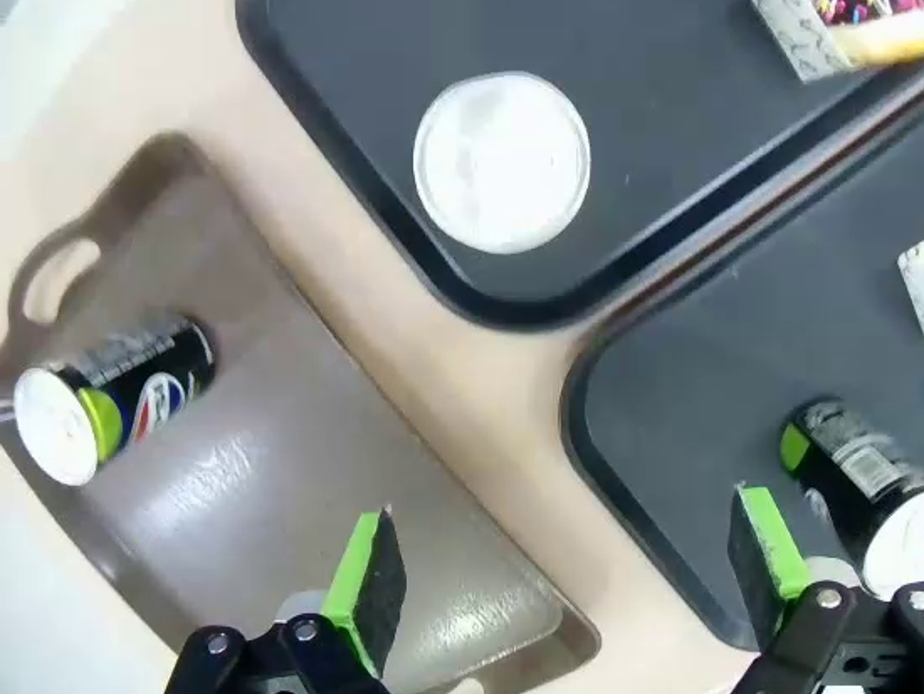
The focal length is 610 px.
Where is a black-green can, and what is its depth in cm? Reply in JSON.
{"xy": [874, 493], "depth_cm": 21.9}
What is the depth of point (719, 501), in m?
0.328
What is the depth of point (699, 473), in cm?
32.3
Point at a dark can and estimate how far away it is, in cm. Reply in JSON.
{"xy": [501, 160], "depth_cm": 28.1}
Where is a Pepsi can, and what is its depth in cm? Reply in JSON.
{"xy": [110, 395], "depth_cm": 21.2}
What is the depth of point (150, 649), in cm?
38.4
